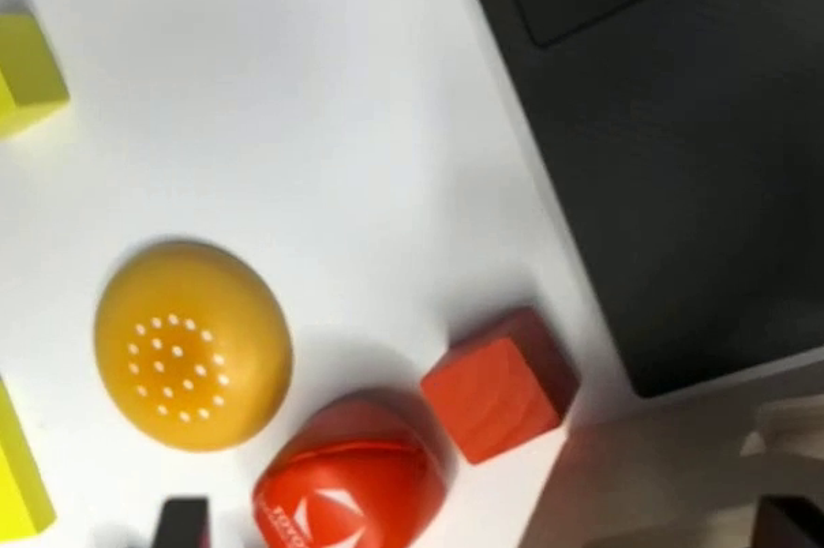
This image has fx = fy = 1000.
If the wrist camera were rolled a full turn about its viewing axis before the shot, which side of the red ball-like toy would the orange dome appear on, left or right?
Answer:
Left.
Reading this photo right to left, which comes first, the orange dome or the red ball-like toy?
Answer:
The red ball-like toy.
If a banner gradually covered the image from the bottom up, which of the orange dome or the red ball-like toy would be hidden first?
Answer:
The red ball-like toy.
